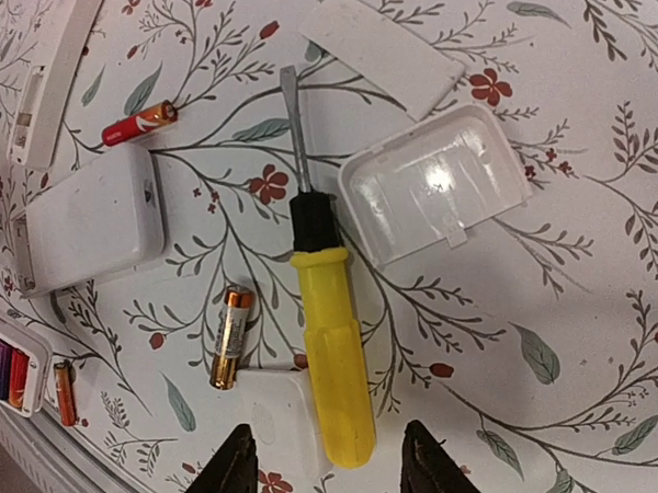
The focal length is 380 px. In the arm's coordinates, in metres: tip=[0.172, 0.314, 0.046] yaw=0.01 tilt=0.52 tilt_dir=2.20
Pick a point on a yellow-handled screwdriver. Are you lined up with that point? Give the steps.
Yellow-handled screwdriver: at (332, 336)
Spot straight below the gripper: (350, 404)
Error right in the picture ≈ -0.006 m
Error up in the picture ≈ 0.023 m
Picture right, in the arm's axes = (cos(yaw), sin(yaw)) = (cos(0.01), sin(0.01)) = (1.000, 0.010)
Picture up, in the arm's axes = (-sin(yaw), cos(yaw)) = (-0.010, 1.000)
Move = error right × picture right + error up × picture up = -0.006 × (1.000, 0.010) + 0.023 × (-0.010, 1.000) = (-0.006, 0.023) m
New position = tip + move = (0.172, 0.314) + (-0.006, 0.023) = (0.166, 0.337) m
Distance to move = √((-0.006)² + 0.023²) = 0.024 m
Lined up (within 0.02 m)? 0.024 ≥ 0.02, so no
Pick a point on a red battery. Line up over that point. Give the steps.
Red battery: at (159, 115)
Spot straight below the gripper: (350, 404)
Error right in the picture ≈ -0.082 m
Error up in the picture ≈ 0.109 m
Picture right, in the arm's axes = (cos(yaw), sin(yaw)) = (cos(0.01), sin(0.01)) = (1.000, 0.010)
Picture up, in the arm's axes = (-sin(yaw), cos(yaw)) = (-0.010, 1.000)
Move = error right × picture right + error up × picture up = -0.082 × (1.000, 0.010) + 0.109 × (-0.010, 1.000) = (-0.083, 0.108) m
New position = tip + move = (0.172, 0.314) + (-0.083, 0.108) = (0.089, 0.422) m
Distance to move = √((-0.083)² + 0.108²) = 0.136 m
Lined up to begin with (within 0.02 m)? 0.136 ≥ 0.02, so no
